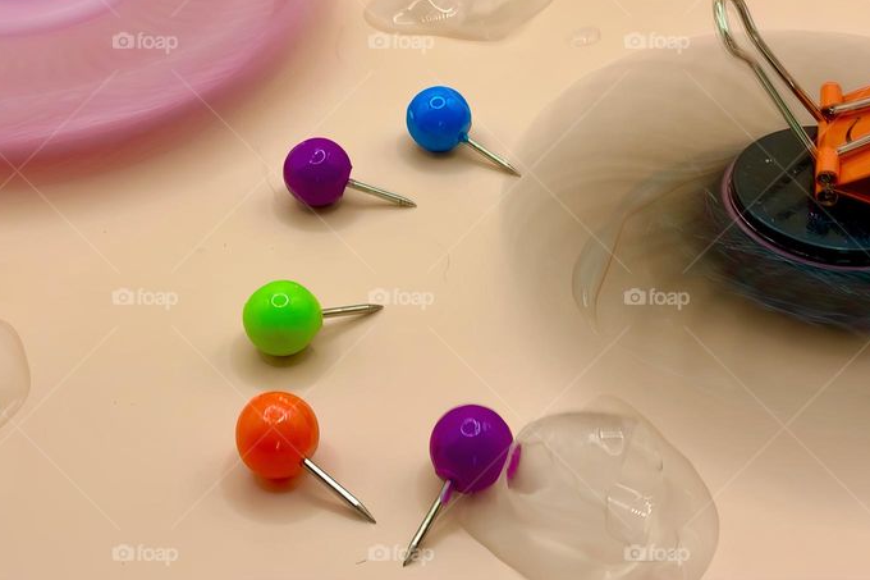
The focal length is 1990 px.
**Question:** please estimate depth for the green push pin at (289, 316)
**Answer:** about 207 mm

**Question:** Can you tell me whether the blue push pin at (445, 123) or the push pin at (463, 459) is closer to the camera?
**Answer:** the push pin

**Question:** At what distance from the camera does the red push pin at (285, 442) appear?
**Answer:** about 195 mm

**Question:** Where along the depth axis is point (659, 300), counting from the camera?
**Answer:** about 214 mm

